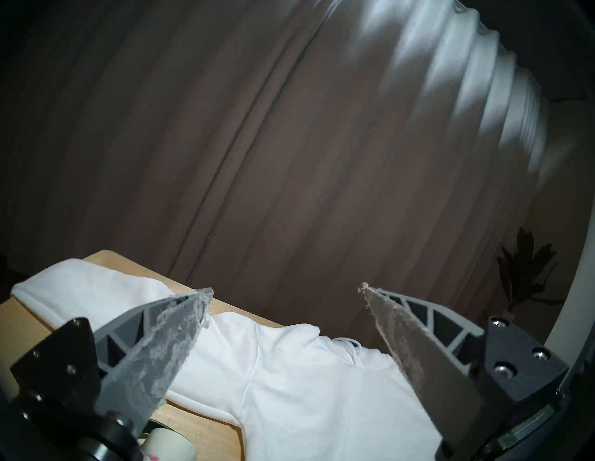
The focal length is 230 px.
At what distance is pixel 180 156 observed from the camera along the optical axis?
2.977ft

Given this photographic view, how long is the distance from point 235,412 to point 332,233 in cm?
93.8

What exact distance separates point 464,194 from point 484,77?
0.805m

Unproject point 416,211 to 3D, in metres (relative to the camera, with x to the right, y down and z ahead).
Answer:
(0.653, -0.094, 1.162)

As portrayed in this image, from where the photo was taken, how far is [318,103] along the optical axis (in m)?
1.004

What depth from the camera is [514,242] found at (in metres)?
1.341

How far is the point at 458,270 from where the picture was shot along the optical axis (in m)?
1.261

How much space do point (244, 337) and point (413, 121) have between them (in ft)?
4.126

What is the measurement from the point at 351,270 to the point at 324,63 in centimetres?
101.8

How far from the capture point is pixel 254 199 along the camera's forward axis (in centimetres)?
101.4

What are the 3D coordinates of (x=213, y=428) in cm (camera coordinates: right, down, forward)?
(-8.7, 21.6, 20.8)

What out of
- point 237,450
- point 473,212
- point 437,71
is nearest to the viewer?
point 237,450

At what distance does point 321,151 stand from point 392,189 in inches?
16.41

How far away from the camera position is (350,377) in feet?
1.330

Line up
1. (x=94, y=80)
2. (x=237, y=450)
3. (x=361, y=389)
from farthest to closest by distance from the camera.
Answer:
(x=94, y=80), (x=361, y=389), (x=237, y=450)

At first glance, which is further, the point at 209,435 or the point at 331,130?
the point at 331,130

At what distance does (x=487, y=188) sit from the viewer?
121.8 centimetres

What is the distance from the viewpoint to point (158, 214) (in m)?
0.927

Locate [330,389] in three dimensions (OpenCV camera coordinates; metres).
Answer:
(0.062, 0.268, 0.352)

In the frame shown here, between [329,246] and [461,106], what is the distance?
1124 millimetres

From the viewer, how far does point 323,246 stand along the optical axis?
3.656 feet

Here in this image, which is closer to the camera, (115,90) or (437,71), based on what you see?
(115,90)
